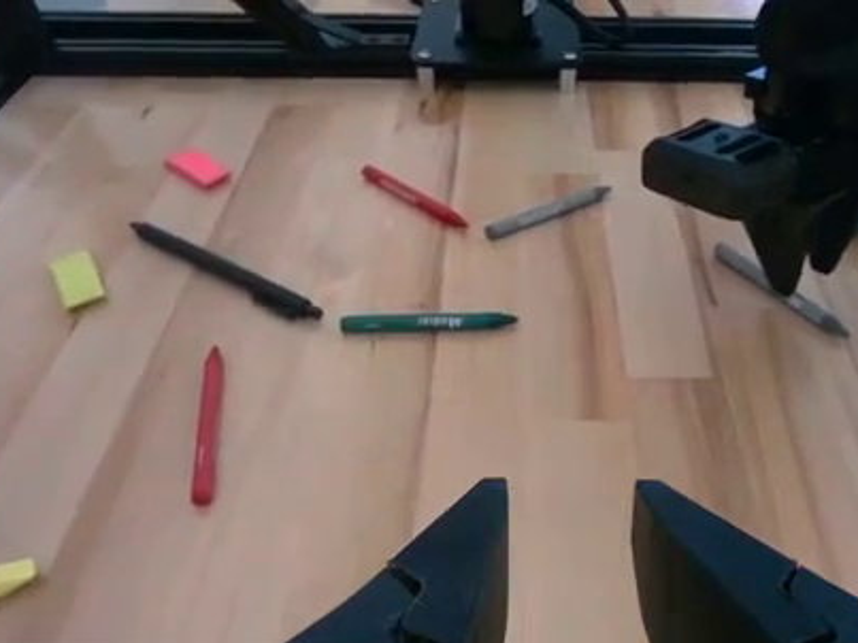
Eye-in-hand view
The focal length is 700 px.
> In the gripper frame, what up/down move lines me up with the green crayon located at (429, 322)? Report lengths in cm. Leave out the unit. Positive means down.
3.5
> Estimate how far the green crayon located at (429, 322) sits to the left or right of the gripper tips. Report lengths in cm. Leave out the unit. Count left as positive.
5.4
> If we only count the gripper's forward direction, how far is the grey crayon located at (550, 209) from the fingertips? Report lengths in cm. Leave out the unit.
33.0
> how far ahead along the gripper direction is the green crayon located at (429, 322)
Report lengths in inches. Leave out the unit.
9.4
